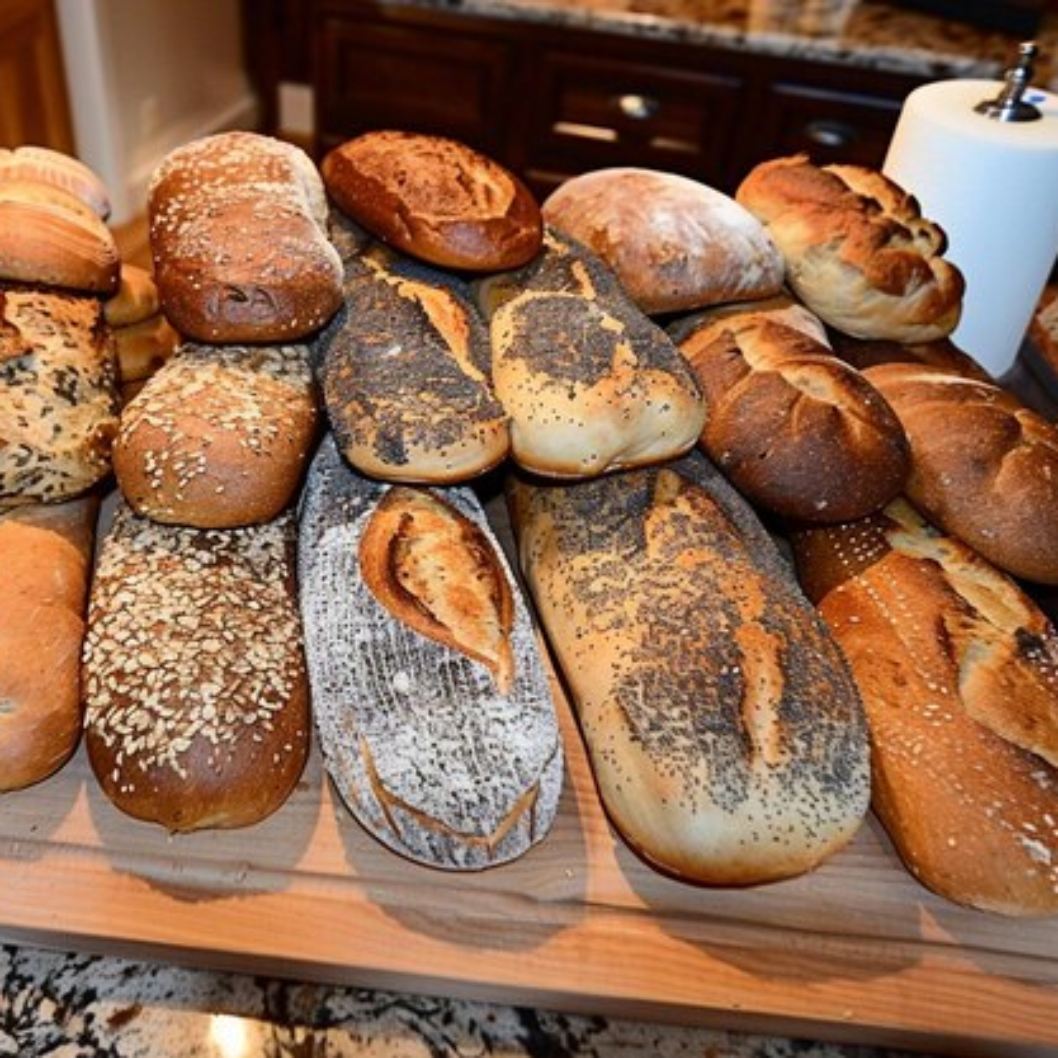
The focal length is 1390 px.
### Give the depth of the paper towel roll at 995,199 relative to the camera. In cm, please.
116 cm or so.

